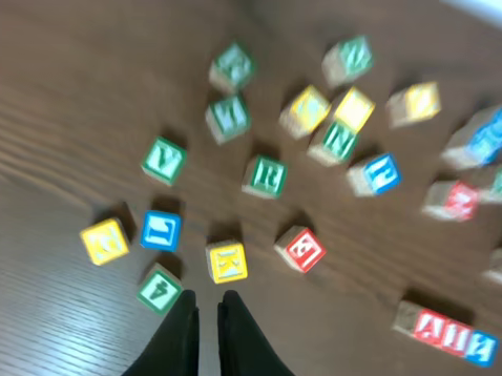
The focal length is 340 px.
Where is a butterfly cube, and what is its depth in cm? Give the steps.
Position in the image: (349, 58)
Edge pixels: (341, 42), (353, 79)
Apparent size = √((353 - 341)² + (79 - 42)²) = 39 px
Physical size ≈ 3.8 cm
Distance = focal length × physical size / apparent size = 340 × 3.8 / 39 = 33.1 cm
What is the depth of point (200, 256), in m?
0.33
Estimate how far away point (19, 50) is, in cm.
31.1
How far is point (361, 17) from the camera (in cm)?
36.3
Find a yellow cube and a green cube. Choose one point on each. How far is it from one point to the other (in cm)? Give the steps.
Yellow cube: pixel (356, 105), depth ≈ 32.5 cm
Green cube: pixel (165, 159), depth ≈ 29.6 cm
Offset across the image ≈ 18.7 cm
Depth offset = 32.5 - 29.6 = 2.9 cm
Total distance = √(offset across the image² + depth offset²) = √(18.7² + 2.9²) = 18.9 cm
